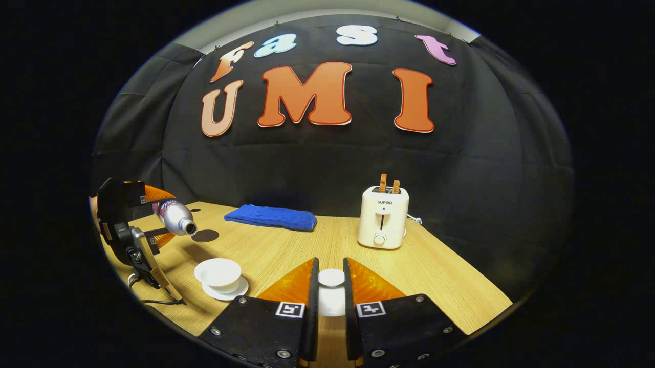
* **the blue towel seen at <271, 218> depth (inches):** 23.2
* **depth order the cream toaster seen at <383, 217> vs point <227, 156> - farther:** point <227, 156>
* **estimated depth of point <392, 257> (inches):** 14.0
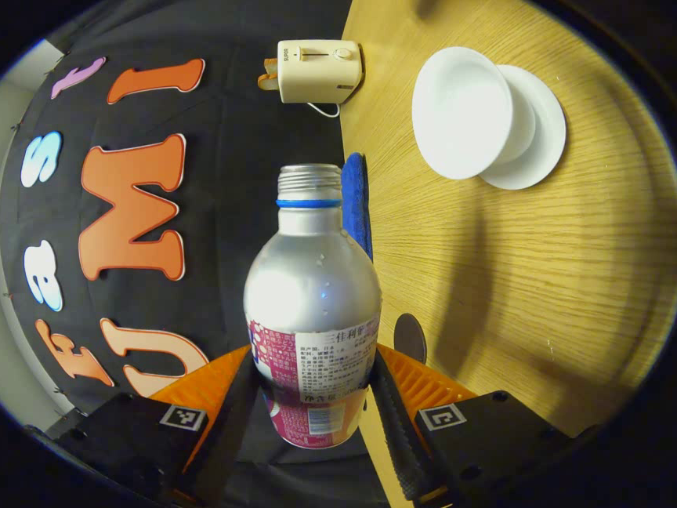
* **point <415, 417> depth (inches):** 2.8
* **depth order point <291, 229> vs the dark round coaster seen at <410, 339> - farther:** dark round coaster seen at <410, 339>
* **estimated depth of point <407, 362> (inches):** 4.6
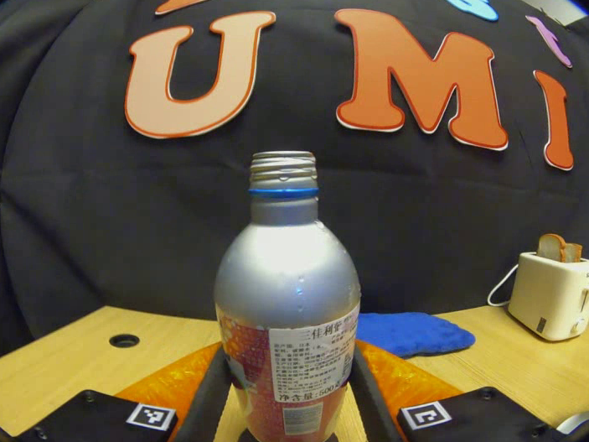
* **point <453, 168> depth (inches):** 17.6
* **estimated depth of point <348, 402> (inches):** 9.9
